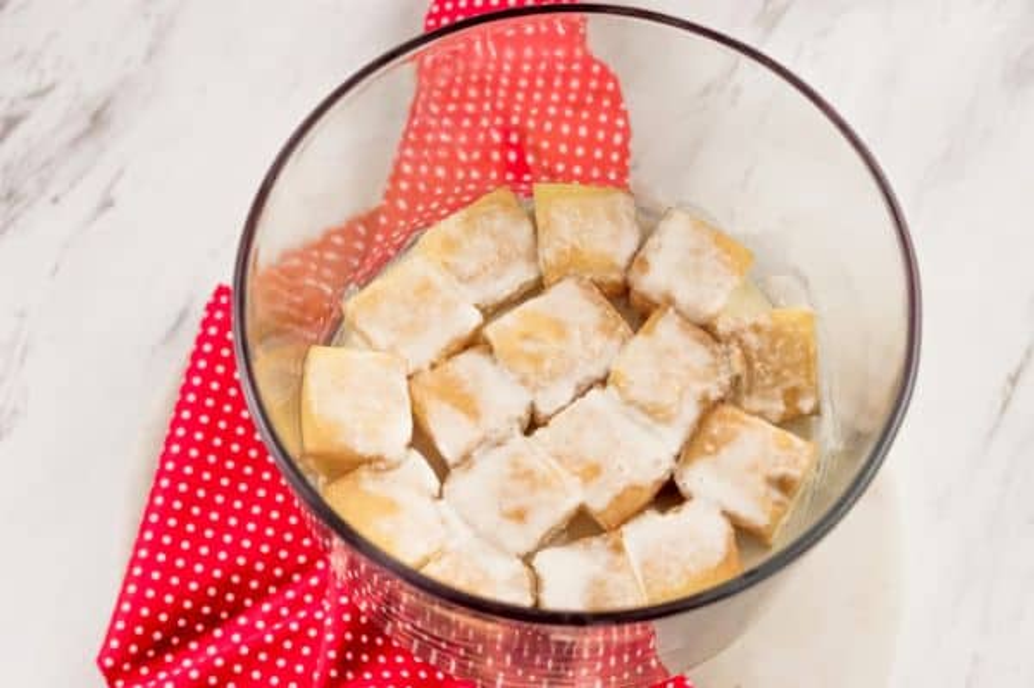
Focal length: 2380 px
3D distance between the pound cake cube at <559, 344> and the spot at pixel <843, 11>:
6.2 inches
line length the spot at pixel <326, 588> to the spot at pixel <953, 361>:
6.8 inches
camera-to-pound cake cube at <559, 344> distance:
21.8 inches
